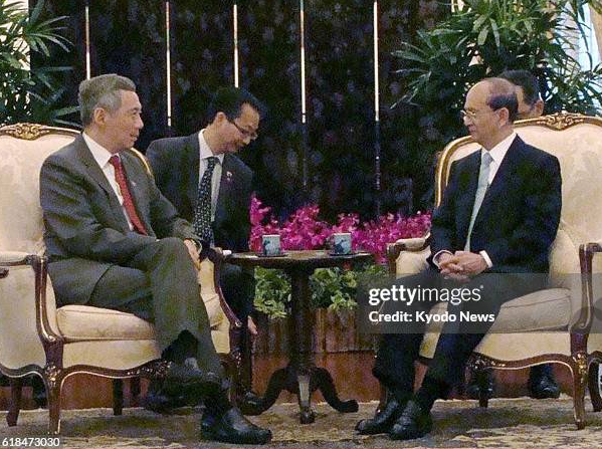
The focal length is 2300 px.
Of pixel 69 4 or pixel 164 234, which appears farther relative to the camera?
pixel 69 4

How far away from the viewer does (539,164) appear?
820cm

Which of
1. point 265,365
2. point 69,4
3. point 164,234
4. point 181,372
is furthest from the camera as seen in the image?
point 69,4

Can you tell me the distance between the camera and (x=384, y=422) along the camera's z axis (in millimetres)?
7765

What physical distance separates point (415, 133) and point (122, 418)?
6612 millimetres

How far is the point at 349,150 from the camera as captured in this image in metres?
14.9

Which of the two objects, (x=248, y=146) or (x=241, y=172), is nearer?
(x=241, y=172)

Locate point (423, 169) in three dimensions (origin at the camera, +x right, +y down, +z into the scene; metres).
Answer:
(0.80, -0.36, 14.96)

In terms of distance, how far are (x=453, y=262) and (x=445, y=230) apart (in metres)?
0.51

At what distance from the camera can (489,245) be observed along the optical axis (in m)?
8.12

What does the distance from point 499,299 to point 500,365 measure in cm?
22

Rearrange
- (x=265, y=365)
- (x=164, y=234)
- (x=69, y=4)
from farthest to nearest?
(x=69, y=4) → (x=265, y=365) → (x=164, y=234)

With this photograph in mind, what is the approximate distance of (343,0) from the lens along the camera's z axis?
14.7 metres

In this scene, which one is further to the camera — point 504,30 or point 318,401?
point 504,30

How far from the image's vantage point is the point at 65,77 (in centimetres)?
1411

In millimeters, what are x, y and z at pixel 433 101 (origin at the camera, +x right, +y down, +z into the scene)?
(714, -660, 12383)

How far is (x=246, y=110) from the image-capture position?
376 inches

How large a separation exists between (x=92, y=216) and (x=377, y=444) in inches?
53.0

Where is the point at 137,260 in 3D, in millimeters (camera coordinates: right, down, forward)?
(-564, 125, 7922)

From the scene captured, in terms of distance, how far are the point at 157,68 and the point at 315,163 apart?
123 centimetres

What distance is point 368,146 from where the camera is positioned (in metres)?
15.0

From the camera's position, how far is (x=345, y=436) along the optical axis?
775 cm

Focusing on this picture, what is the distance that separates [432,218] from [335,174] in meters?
6.19
